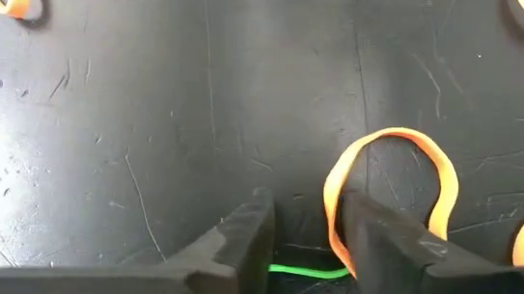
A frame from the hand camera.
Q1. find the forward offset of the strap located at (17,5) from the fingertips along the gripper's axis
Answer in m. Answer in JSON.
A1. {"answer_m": 0.053}

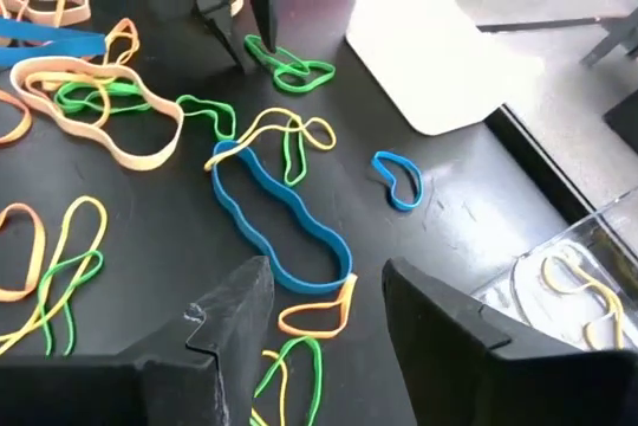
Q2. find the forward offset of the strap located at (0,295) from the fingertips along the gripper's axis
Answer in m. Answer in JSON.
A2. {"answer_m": 0.102}

